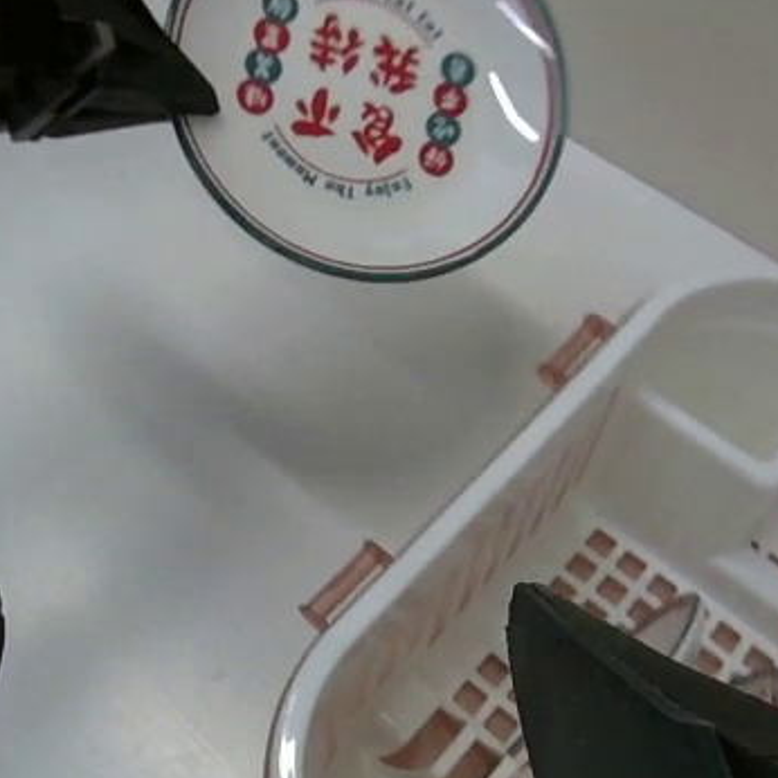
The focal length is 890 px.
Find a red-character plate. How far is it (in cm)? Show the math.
Pixel: (383, 140)
Opposite edges: (183, 118), (563, 118)
Apparent span = 563 - 183 = 380 px
Actual span ≈ 18.3 cm
Depth = focal length · actual span / apparent span = 890 · 18.3 / 380 = 42.9 cm
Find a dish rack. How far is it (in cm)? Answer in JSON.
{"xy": [763, 448], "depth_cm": 47.6}
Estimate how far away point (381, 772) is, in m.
0.472
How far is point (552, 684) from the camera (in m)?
0.124
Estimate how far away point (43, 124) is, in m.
0.363
